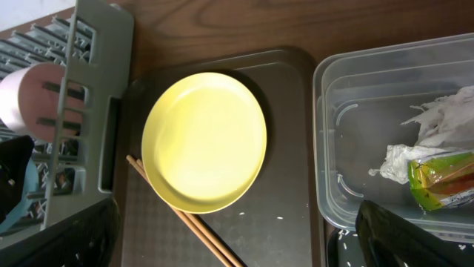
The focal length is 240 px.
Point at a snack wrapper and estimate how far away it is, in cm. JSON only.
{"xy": [440, 173], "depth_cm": 21.1}
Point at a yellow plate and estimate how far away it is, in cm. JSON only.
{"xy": [204, 140], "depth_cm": 33.2}
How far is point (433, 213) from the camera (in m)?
0.225
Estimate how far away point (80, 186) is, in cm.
32.8
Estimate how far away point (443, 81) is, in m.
0.231
